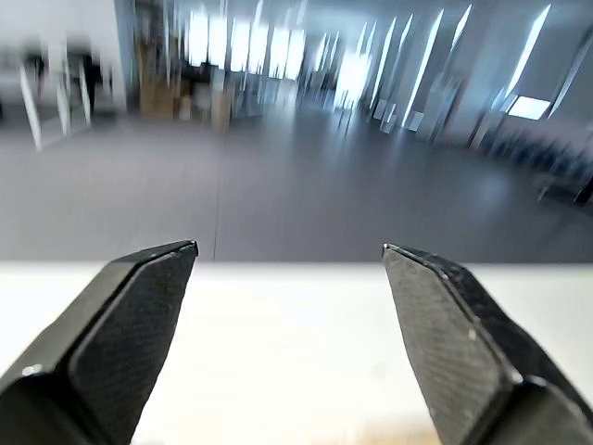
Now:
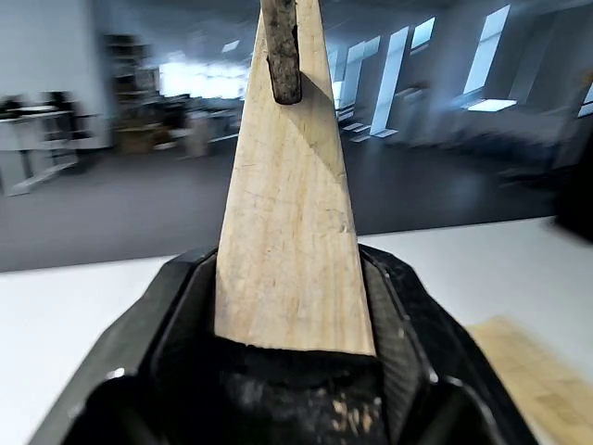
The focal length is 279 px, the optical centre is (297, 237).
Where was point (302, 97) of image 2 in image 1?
moved
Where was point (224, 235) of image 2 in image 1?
moved
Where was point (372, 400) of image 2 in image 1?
on the gripper
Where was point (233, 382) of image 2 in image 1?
moved
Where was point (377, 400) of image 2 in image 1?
on the gripper
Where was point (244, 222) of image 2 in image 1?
moved
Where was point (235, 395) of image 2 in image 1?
moved
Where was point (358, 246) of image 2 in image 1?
on the gripper
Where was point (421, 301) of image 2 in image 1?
on the gripper
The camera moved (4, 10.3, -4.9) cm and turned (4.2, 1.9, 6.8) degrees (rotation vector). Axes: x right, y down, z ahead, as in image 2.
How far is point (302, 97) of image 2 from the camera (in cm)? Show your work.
Same point in image 1: it moved, so can't triangulate
Depth by eye ~ 10.3 cm
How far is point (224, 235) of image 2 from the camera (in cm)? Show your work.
Same point in image 1: it moved, so can't triangulate
Depth by eye ~ 8.3 cm
